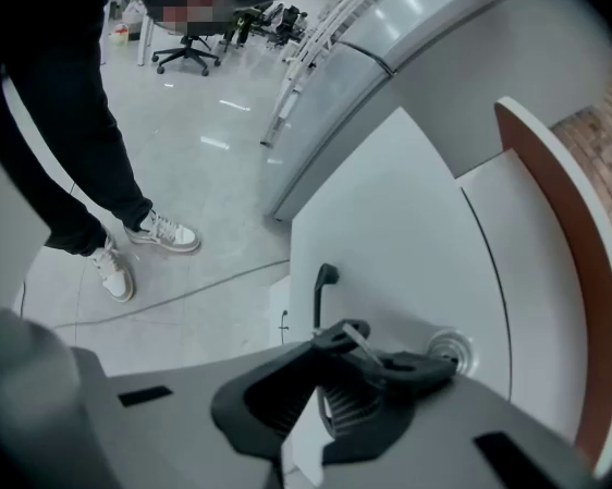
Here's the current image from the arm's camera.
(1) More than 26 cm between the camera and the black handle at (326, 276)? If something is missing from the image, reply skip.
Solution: Nope
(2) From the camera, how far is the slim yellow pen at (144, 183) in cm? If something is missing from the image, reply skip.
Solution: skip
